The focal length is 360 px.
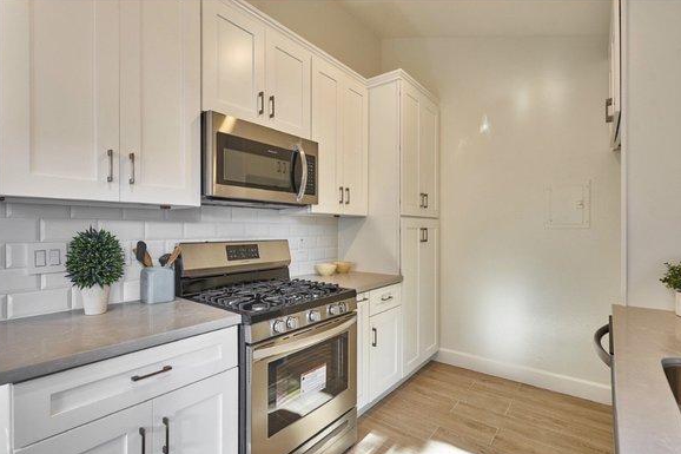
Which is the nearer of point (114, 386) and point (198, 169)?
point (114, 386)

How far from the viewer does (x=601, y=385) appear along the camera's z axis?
258cm

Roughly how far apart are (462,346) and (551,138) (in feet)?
6.15

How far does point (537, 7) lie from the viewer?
2.43 meters

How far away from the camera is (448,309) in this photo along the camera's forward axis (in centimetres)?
323

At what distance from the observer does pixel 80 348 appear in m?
1.04

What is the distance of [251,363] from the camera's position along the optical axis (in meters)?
1.44

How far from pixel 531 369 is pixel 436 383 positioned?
0.77 meters

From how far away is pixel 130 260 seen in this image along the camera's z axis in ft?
5.48

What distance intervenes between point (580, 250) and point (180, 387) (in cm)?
277

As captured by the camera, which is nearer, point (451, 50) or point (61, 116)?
point (61, 116)

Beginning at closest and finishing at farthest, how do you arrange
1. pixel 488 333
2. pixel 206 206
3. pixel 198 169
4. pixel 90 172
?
pixel 90 172 → pixel 198 169 → pixel 206 206 → pixel 488 333

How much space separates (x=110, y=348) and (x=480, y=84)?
3.17m

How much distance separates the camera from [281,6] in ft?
8.24

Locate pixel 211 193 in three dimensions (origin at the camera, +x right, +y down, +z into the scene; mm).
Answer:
(-601, -153, 1656)

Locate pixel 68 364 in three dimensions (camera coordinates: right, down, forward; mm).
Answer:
(-753, 382, 981)

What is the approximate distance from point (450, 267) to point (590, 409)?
1395 millimetres

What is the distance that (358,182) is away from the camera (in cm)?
270

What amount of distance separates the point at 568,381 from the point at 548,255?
96 centimetres

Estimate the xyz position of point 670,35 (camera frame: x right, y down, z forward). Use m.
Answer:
(1.35, -0.78, 1.46)

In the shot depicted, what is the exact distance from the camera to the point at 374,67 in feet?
11.3

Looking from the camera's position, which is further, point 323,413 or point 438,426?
point 438,426

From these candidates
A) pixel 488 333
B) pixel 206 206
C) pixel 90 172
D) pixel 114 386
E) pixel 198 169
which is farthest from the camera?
pixel 488 333
